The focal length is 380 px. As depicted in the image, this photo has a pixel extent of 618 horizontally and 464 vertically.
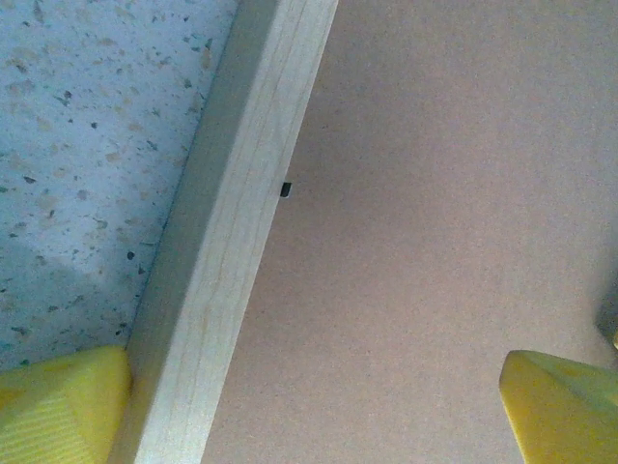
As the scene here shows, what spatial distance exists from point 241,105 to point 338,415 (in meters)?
0.134

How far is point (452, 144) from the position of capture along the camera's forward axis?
0.188 metres

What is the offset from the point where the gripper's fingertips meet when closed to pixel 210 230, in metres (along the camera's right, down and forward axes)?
(-0.026, -0.034, 0.002)

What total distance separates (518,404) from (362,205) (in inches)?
3.62

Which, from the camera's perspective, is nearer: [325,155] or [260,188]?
[260,188]

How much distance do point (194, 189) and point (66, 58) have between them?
0.140ft

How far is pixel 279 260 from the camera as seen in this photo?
13.7 centimetres

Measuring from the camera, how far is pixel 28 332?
0.090m

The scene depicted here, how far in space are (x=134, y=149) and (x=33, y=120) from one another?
0.023m

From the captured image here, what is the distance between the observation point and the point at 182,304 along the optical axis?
92 millimetres

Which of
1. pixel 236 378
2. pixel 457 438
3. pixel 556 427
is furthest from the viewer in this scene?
pixel 457 438

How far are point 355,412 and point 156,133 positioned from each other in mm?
143

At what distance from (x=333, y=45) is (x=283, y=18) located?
0.145 ft

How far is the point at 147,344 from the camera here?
9.8cm

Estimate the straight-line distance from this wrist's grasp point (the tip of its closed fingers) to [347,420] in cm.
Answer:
9.1

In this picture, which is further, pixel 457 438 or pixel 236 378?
pixel 457 438

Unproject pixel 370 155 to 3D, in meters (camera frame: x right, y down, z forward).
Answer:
(0.026, -0.032, 0.158)

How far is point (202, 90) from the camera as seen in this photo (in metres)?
0.112

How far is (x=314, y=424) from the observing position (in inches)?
6.14

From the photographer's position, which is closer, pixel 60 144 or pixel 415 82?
pixel 60 144

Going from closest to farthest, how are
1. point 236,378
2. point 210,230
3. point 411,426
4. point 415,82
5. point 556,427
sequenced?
point 556,427 < point 210,230 < point 236,378 < point 415,82 < point 411,426

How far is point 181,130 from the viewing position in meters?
0.109

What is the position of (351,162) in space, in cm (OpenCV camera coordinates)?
(1.7, -2.8, 15.3)

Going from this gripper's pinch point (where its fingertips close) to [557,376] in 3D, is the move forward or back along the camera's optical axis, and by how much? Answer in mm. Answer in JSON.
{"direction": "back", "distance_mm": 19}

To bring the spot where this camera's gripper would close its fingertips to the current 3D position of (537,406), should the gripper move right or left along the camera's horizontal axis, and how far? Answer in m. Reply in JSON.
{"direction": "right", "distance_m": 0.048}

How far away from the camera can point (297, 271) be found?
0.469 ft

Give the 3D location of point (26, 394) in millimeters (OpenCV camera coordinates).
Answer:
(-51, 30, 67)
